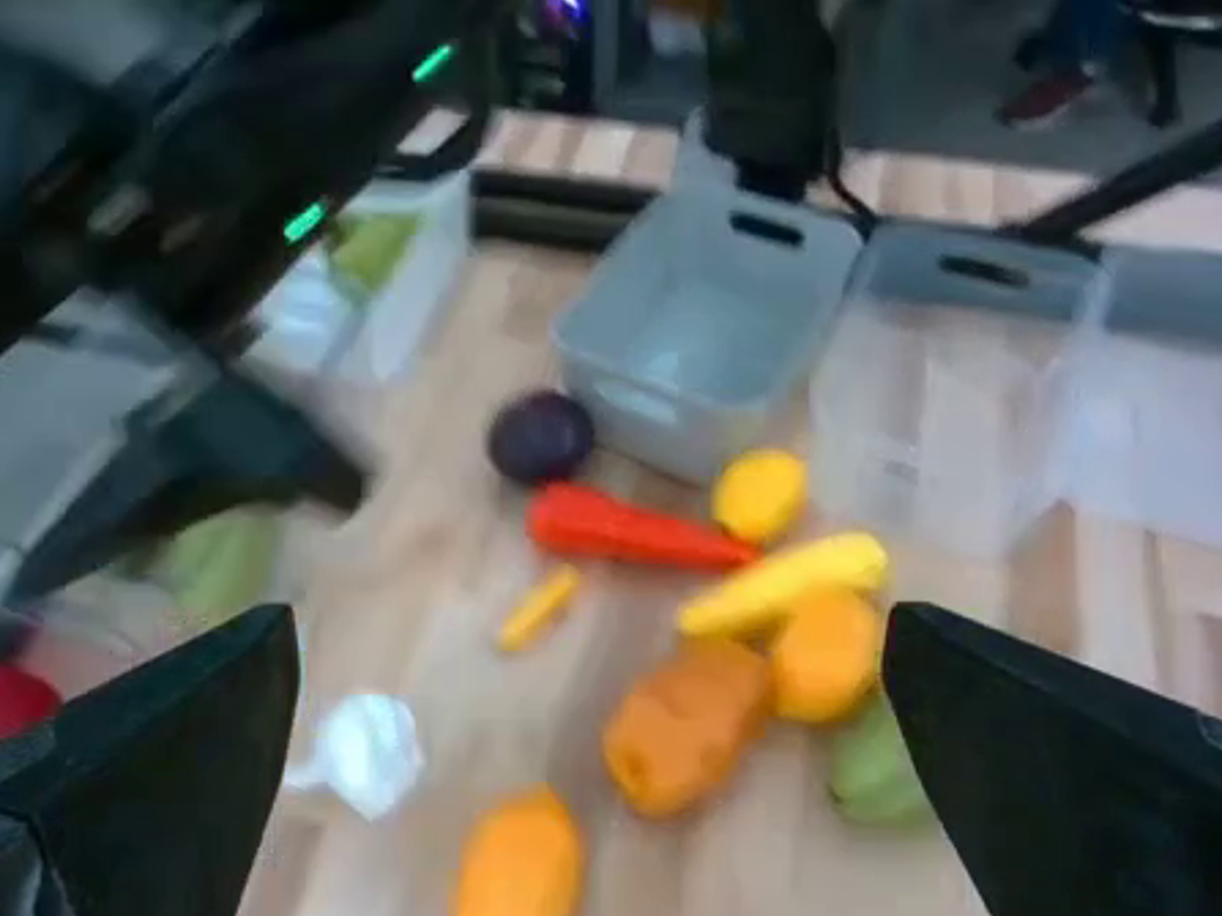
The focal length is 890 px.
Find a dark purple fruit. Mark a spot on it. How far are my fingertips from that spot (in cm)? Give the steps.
Where the fingertips would meet: pixel (593, 651), depth: about 11.0 cm
Dark purple fruit: pixel (542, 430), depth: about 53.1 cm
Ahead = object depth - fingertip depth = 53.1 - 11.0 = 42.1 cm
Right of the fingertips: about 0.8 cm
Down from the fingertips: about -5.8 cm
Distance = sqrt(ahead^2 + right^2 + down^2) = sqrt(42.1^2 + 0.8^2 + (-5.8)^2) = 42.5 cm
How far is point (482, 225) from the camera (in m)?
0.731
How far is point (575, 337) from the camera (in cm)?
56.9
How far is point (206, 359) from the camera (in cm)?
24.3
